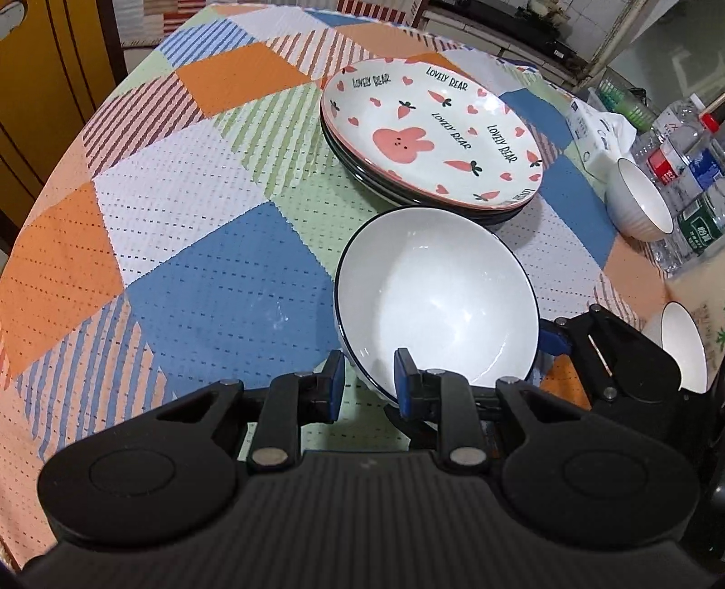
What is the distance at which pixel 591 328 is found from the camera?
0.548 ft

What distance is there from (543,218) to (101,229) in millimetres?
399

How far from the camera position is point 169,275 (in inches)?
7.75

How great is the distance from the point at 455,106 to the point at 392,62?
79 millimetres

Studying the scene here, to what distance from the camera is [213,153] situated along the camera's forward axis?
0.248 m

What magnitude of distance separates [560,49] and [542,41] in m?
0.093

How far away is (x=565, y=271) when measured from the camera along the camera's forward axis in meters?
0.284

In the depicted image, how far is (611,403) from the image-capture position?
122 mm

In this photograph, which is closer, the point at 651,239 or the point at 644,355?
the point at 644,355

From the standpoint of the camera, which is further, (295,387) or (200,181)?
(200,181)

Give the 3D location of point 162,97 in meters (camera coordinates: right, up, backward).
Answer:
(-0.212, 0.189, -0.266)

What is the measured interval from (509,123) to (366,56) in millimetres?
214

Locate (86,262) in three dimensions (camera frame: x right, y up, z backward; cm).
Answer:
(-20.3, 1.3, -18.2)

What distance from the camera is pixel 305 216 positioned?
0.241m

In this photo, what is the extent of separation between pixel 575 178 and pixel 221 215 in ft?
1.348

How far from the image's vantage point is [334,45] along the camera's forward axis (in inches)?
14.69

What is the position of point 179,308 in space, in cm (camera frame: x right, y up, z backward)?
(-11.8, -1.8, -19.0)

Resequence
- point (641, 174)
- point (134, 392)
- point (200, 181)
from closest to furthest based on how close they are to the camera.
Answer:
point (134, 392) → point (200, 181) → point (641, 174)

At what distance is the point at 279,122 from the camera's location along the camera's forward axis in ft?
0.921

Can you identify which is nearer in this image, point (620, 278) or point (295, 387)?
point (295, 387)

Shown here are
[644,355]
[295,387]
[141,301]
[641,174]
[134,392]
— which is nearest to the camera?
[295,387]

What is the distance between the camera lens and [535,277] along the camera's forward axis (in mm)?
271

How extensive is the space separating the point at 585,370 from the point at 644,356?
0.124 ft
